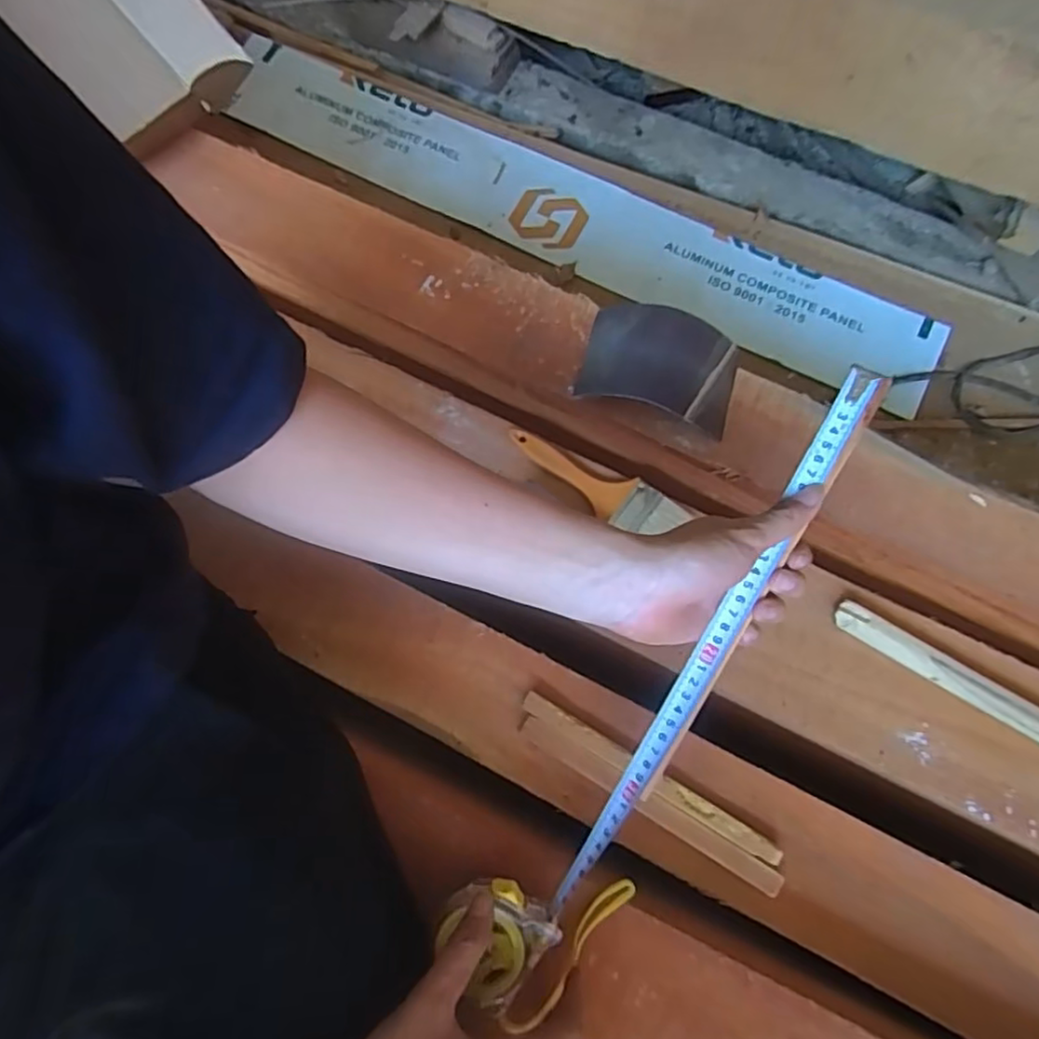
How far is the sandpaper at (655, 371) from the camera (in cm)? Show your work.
Endpoints: (587, 339), (733, 386)
Actual span ≈ 14.0 cm
Apparent span = sqrt((733 - 587)^2 + (386 - 339)^2) = 153 px
Focal length ≈ 650 px
Depth = focal length * actual span / apparent span = 650 * 14.0 / 153 = 59.5 cm
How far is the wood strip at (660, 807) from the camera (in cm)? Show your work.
Endpoints: (522, 711), (782, 877)
Actual span ≈ 23.6 cm
Apparent span = sqrt((782 - 522)^2 + (877 - 711)^2) = 308 px
Depth = focal length * actual span / apparent span = 650 * 23.6 / 308 = 49.8 cm
